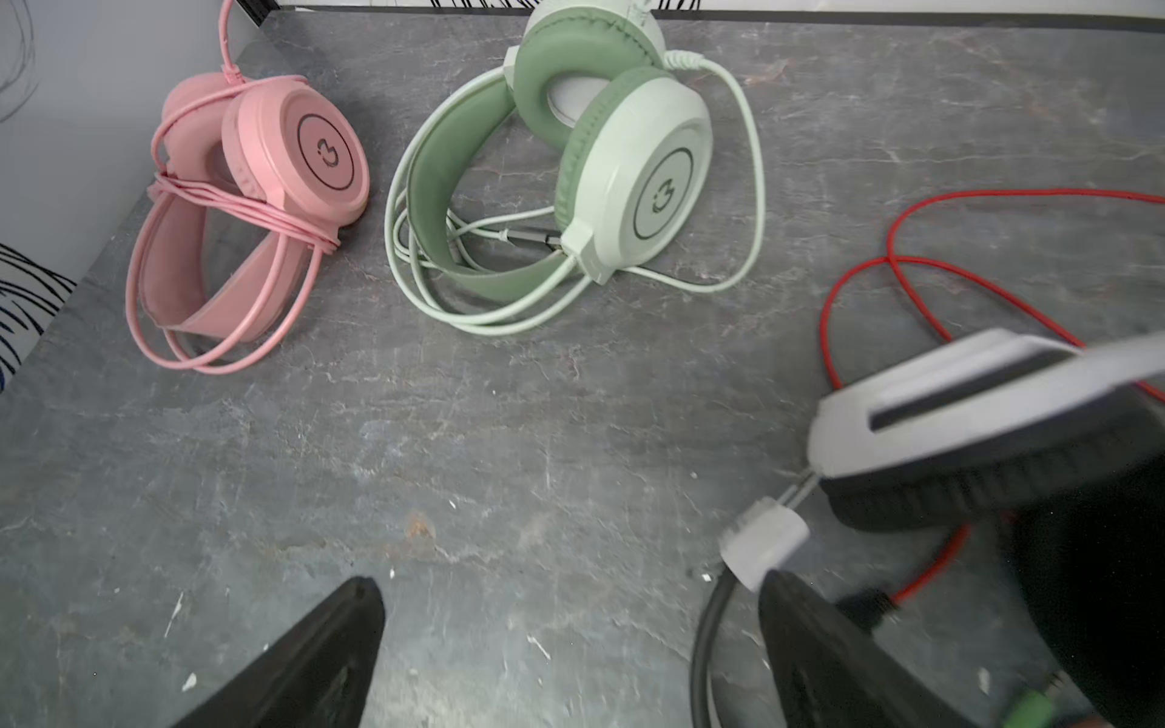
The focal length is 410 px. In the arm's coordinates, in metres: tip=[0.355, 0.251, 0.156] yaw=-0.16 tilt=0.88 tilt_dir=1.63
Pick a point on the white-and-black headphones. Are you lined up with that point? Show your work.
White-and-black headphones: pixel (977, 428)
Spot straight below the gripper: (631, 558)
Offset right in the picture ≈ 0.122 m
Offset up in the picture ≈ 0.040 m
Picture right, in the arm's axes = (cos(yaw), sin(yaw)) = (cos(-0.16), sin(-0.16)) = (0.987, -0.159)
Picture up, in the arm's axes = (-sin(yaw), cos(yaw)) = (0.159, 0.987)
Move = offset right × picture right + offset up × picture up = 0.122 × (0.987, -0.159) + 0.040 × (0.159, 0.987) = (0.127, 0.020) m
Goal = tip + move = (0.355, 0.251) + (0.127, 0.020) = (0.482, 0.271) m
Distance to move = √(0.127² + 0.020²) = 0.129 m
Lined up (within 0.02 m)? 0.129 ≥ 0.02, so no
